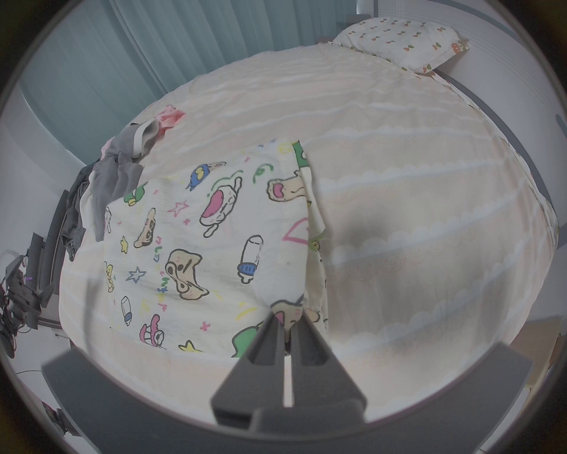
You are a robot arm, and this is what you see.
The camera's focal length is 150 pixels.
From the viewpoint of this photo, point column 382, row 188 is 14.5cm away.
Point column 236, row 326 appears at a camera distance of 9.3cm.
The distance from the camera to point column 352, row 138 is 17.5cm.
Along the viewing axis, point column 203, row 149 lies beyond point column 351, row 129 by 4.0cm.
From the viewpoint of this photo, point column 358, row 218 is 13.9cm away.
